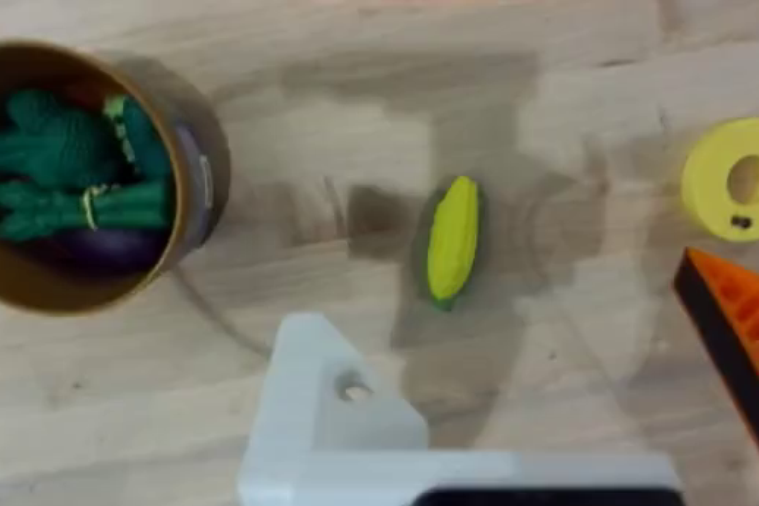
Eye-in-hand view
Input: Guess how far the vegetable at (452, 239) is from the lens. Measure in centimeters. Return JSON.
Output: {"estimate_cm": 37.5}
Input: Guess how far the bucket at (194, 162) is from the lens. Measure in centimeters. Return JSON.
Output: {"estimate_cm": 32.0}
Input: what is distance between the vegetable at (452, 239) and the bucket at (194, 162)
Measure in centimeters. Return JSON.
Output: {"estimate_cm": 17.2}
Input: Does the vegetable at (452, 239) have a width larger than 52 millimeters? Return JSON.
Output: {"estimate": false}
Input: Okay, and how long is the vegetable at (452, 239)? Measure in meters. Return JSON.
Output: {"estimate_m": 0.100}
